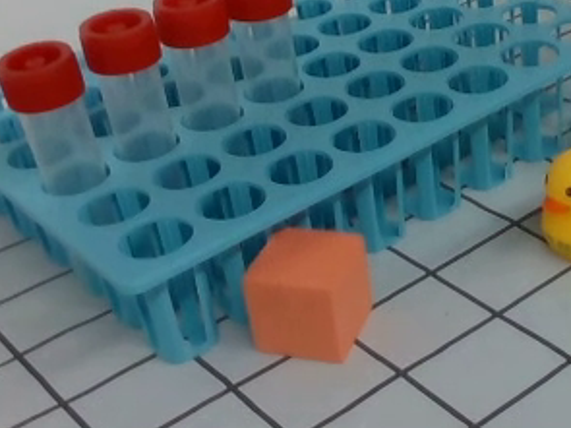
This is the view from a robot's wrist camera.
To put the test tube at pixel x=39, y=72 at the image centre by sliding the object itself, should it move right or left?
[a] right [b] left
Answer: a
If the image is split into two equal columns numbered 0 and 1 from the right, which holds the test tube, column 1 or column 0?
[a] column 0 [b] column 1
Answer: b
